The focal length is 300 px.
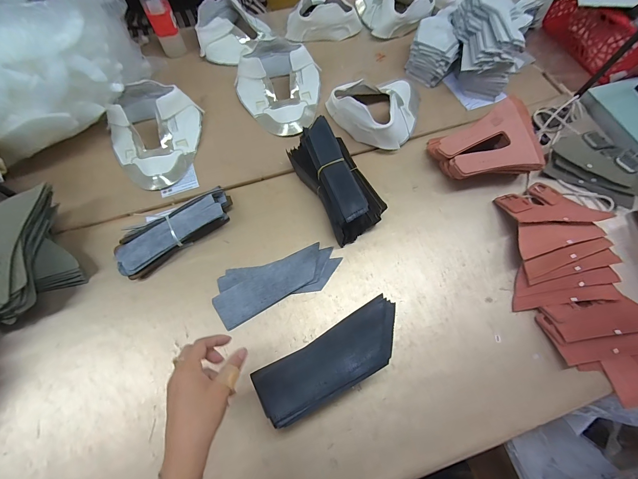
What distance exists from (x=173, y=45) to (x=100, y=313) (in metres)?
0.620

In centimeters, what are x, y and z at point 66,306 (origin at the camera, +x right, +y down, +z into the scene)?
(-41.2, 11.0, 48.3)

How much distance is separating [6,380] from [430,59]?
934mm

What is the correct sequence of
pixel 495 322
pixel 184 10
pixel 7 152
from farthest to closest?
1. pixel 184 10
2. pixel 7 152
3. pixel 495 322

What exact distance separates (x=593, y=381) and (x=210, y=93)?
879 mm

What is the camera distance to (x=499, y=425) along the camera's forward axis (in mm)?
412

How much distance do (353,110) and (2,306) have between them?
63.1cm

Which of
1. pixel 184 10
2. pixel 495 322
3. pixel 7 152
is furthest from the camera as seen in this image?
pixel 184 10

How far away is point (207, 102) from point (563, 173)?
2.458 ft

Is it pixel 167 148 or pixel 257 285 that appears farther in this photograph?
pixel 167 148

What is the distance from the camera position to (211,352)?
1.242 ft

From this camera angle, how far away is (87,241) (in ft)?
1.718

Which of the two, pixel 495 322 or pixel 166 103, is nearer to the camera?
pixel 495 322

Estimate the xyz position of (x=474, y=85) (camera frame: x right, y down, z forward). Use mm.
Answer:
(350, -346, 666)

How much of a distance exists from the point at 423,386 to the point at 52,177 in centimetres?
74.1

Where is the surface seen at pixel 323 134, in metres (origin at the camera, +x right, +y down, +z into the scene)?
(0.007, -0.178, 0.503)

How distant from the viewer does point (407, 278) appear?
50.1 centimetres

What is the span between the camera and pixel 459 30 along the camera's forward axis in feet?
2.067

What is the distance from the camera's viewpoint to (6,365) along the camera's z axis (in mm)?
442

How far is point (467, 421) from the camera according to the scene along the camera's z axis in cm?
41.3

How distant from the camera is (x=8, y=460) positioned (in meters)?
0.390

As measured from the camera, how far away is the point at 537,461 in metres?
0.634

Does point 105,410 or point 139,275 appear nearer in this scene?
point 105,410
